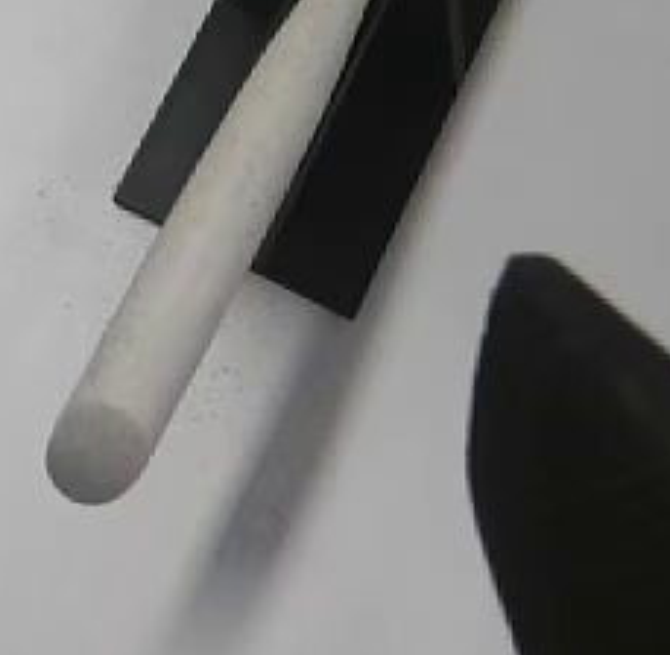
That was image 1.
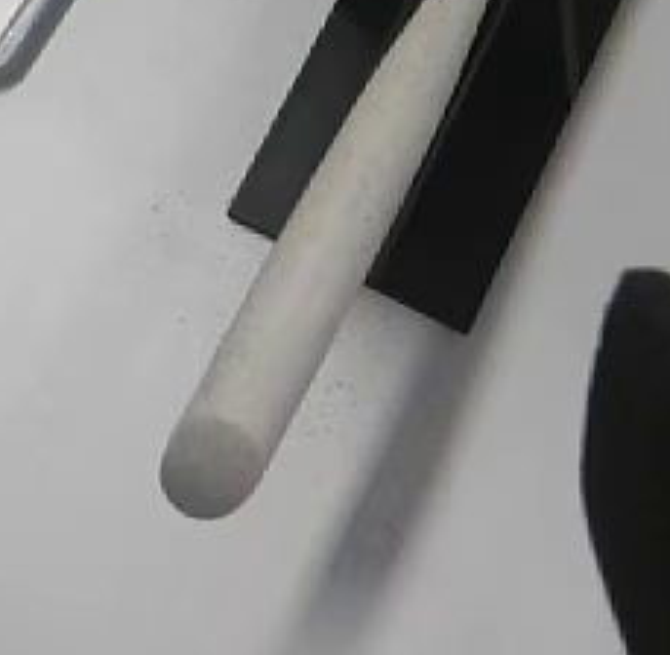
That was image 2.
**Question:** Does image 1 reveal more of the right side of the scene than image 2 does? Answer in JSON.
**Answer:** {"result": "yes"}

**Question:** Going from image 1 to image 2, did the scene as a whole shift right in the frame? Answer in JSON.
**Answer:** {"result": "yes"}

